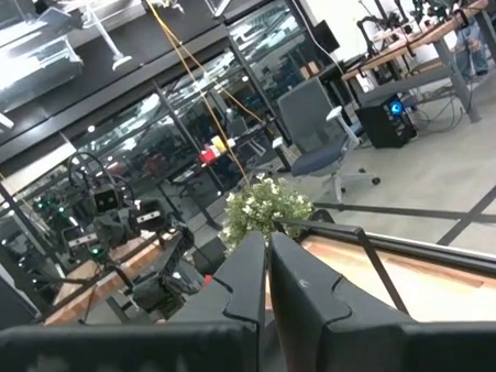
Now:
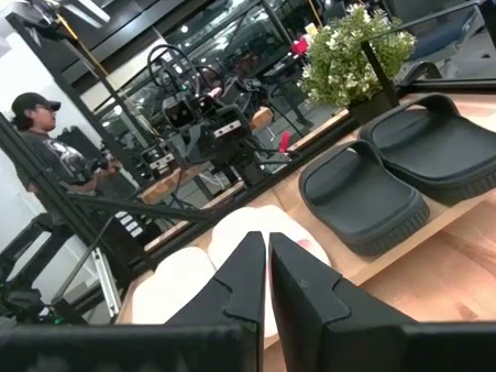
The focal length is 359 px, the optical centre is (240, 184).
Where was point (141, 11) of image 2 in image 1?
[48, 117]
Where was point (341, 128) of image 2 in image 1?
hidden
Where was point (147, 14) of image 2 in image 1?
[55, 120]
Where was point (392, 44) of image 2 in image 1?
[295, 211]
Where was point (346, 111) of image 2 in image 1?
hidden
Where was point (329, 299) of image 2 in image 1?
on the gripper
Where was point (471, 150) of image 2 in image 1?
hidden
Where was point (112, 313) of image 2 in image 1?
out of view
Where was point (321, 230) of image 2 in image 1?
out of view
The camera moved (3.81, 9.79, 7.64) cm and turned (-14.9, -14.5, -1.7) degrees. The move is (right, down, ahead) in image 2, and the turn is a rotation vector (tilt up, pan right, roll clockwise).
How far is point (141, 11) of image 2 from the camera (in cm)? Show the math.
Match in image 1: (48, 117)
Lens distortion: small
Without the rotation = (48, 117) rotated by (14.9, 14.5, 1.7) degrees = (146, 20)
Shift in y = 20 - 11 = 9 px, too small to triangulate
Estimated depth: about 478.9 cm
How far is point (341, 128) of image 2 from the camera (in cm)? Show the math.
Match in image 1: hidden, so can't triangulate
Estimated depth: about 76.1 cm
